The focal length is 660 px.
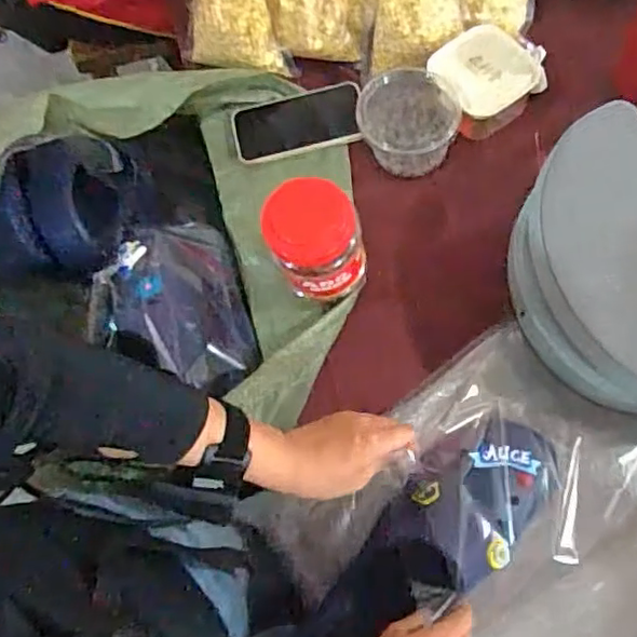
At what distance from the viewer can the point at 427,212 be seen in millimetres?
759

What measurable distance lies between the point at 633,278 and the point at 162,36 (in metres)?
0.780

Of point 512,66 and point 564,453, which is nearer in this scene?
point 564,453

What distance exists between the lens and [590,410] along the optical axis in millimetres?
644

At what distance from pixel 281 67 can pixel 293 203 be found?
10.66 inches

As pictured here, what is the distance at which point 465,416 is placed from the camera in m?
0.617

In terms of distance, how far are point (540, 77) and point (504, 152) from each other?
3.80 inches

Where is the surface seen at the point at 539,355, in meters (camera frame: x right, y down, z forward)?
(0.230, 0.037, 0.655)

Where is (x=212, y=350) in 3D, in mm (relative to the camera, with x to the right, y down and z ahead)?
(-99, 28, 669)

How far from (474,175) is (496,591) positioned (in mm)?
444

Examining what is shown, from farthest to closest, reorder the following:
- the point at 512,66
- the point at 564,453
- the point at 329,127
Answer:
the point at 329,127 → the point at 512,66 → the point at 564,453

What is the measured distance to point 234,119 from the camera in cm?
81.5

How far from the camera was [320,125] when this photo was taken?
80.1 cm

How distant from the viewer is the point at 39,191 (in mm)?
682

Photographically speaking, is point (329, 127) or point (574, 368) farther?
point (329, 127)

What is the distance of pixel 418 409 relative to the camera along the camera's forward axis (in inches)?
25.79

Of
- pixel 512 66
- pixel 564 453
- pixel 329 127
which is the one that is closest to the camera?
pixel 564 453

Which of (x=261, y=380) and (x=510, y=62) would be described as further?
(x=510, y=62)

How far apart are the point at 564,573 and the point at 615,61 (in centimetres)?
57.1

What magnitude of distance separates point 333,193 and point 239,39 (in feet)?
0.884

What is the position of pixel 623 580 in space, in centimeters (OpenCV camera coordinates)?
(28.1, 23.8, 58.3)

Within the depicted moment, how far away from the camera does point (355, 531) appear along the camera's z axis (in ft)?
2.091

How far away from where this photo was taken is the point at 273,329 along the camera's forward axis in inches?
28.44
